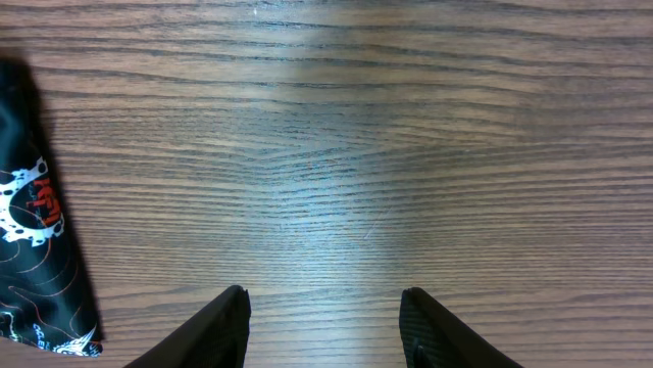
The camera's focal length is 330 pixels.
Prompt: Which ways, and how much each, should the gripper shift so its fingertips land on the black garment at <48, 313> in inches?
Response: Left 6.5 in, down 3.2 in, forward 2.9 in.

